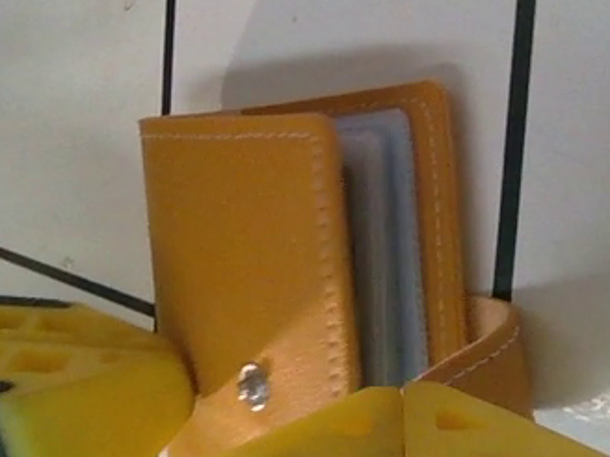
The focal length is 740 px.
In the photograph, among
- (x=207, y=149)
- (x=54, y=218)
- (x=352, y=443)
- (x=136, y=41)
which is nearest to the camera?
(x=352, y=443)

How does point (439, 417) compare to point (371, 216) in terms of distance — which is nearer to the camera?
point (439, 417)

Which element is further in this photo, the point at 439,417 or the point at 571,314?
the point at 571,314

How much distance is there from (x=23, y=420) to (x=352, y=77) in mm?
89

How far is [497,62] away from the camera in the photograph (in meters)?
0.13

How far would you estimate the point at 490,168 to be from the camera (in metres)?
0.13

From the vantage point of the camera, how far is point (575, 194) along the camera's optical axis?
0.12m

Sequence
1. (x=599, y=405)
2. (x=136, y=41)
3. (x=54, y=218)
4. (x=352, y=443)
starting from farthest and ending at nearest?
(x=54, y=218) → (x=136, y=41) → (x=599, y=405) → (x=352, y=443)

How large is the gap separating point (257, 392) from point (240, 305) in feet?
0.06

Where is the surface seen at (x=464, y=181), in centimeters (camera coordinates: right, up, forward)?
(3.0, 0.9, 13.6)

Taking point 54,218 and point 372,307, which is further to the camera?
point 54,218

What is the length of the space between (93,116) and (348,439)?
0.16 meters

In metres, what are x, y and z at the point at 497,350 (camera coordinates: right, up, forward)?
(0.032, -0.020, 0.121)

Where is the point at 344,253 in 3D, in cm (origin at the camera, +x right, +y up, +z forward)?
(0.7, -0.4, 12.4)

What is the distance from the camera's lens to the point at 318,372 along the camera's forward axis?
13.1 cm

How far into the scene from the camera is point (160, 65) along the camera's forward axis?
193 mm

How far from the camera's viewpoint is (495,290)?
135 millimetres

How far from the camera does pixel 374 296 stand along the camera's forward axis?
0.13 m

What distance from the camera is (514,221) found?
0.13m

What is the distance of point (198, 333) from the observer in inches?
6.33

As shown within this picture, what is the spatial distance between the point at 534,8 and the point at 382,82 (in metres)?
0.04

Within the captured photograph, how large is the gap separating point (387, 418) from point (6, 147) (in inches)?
8.10

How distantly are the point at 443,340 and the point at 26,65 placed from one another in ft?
0.56
